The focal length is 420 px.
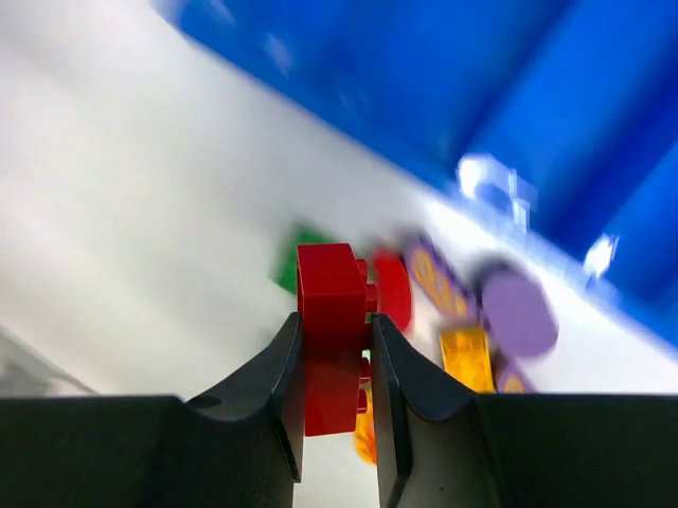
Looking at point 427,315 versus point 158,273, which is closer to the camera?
point 427,315

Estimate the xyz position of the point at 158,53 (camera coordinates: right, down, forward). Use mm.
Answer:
(-137, -149, 299)

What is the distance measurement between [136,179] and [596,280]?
342 millimetres

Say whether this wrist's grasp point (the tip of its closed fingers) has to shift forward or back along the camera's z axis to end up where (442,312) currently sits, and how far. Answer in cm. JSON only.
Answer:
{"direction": "forward", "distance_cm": 12.9}

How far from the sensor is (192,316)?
341 mm

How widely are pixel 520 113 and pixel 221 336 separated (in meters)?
0.276

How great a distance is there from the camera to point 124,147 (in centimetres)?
31.9

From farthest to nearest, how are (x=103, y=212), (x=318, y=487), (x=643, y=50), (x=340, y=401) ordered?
(x=318, y=487)
(x=103, y=212)
(x=643, y=50)
(x=340, y=401)

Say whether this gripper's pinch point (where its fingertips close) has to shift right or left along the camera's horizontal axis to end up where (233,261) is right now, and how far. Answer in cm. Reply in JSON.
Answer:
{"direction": "left", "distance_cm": 8.5}

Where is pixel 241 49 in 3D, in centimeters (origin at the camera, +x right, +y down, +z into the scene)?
(-6.5, -12.9, 25.3)

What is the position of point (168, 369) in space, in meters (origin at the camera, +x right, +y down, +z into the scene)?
(-0.153, 0.095, 0.356)

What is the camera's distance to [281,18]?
0.278 meters

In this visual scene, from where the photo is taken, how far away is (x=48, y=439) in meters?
0.032

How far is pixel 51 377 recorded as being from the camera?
376mm

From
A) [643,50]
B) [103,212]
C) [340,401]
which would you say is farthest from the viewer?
[103,212]

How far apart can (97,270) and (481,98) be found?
0.326m

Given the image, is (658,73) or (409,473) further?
(658,73)

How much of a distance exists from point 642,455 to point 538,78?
282 mm

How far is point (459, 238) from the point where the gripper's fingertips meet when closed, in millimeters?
171

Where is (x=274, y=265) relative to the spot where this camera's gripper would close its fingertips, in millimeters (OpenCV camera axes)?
(-52, -17, 172)

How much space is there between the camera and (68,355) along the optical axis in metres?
0.370

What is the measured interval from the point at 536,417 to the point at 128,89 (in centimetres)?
35.6

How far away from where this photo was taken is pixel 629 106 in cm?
25.8

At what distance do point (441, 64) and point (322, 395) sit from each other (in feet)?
0.743

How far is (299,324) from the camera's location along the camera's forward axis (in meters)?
0.126

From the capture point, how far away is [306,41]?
27.9cm

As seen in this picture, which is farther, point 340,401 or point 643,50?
point 643,50
